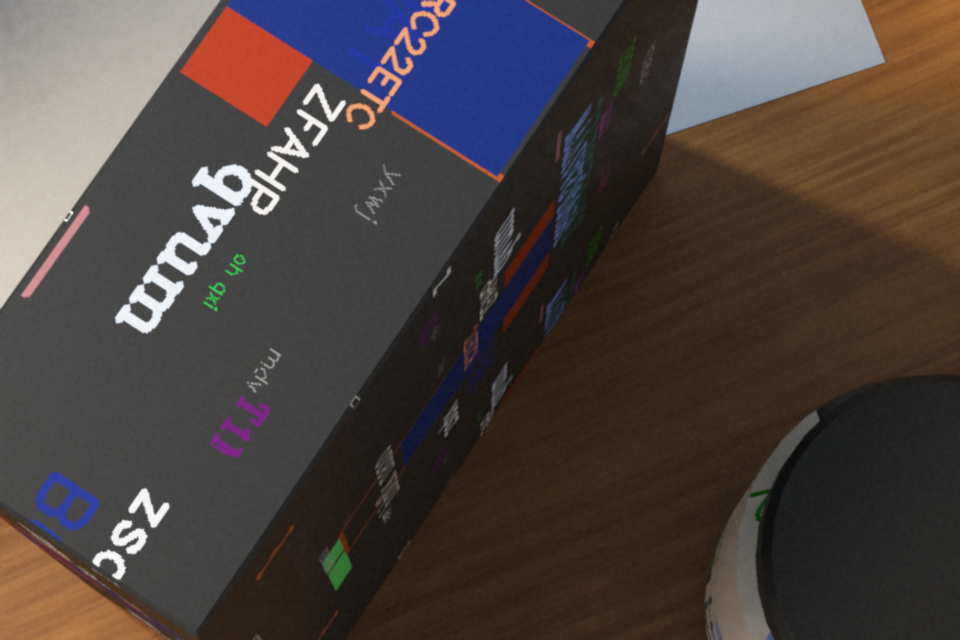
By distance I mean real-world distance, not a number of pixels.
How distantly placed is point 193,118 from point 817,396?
247 mm

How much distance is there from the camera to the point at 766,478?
544mm

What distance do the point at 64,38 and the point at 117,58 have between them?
0.015m

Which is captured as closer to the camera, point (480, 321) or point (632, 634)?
point (480, 321)

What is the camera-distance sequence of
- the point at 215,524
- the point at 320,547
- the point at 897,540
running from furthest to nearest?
the point at 897,540 > the point at 320,547 > the point at 215,524

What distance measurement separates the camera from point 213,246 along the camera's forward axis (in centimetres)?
42.8

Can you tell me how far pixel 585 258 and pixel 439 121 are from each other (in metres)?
0.185

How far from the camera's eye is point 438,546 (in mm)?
627

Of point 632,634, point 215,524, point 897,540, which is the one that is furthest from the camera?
point 632,634

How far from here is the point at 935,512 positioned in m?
0.524

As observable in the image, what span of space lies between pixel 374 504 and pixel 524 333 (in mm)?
82

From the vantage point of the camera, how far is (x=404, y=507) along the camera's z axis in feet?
1.878

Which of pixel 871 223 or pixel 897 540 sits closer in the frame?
pixel 897 540

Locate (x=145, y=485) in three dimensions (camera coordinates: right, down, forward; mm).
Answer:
(-54, 27, 419)

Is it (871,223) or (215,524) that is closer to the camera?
(215,524)

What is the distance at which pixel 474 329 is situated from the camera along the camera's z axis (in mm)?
504

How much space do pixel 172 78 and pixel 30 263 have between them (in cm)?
21.8

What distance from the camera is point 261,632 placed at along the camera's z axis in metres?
0.479

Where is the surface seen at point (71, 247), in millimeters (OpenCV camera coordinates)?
(-68, -12, 428)

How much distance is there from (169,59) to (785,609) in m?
0.231

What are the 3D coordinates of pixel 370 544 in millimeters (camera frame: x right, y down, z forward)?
(-24, 48, 555)

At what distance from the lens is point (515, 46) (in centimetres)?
43.6

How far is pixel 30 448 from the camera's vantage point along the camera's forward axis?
42.1cm
